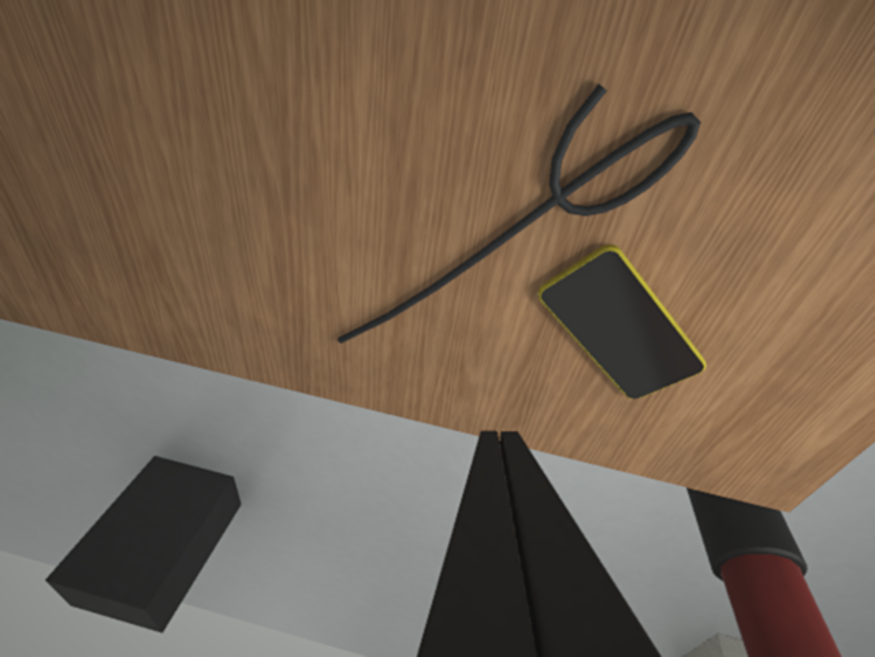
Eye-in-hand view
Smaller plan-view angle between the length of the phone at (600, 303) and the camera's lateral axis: 46 deg
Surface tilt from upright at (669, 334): 89 deg
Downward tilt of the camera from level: 52 deg
